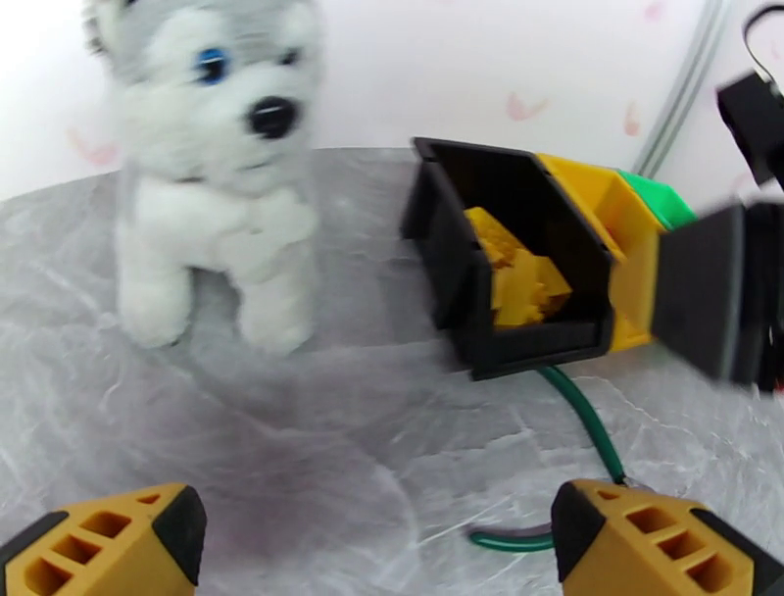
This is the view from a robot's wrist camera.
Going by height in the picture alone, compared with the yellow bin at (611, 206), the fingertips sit lower.
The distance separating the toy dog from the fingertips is 14.8 cm.
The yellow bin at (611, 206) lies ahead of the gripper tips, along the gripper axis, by 32.1 cm.
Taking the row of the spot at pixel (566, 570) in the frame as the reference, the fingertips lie above it.
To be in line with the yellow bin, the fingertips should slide 24.2 cm to the right.
